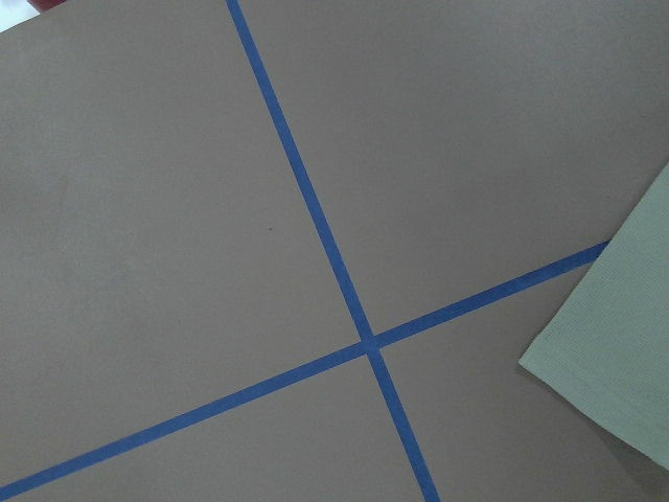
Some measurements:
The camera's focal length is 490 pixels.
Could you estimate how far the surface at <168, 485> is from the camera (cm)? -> 36.2 cm
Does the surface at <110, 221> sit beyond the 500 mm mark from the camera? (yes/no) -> No
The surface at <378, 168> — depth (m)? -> 0.387 m
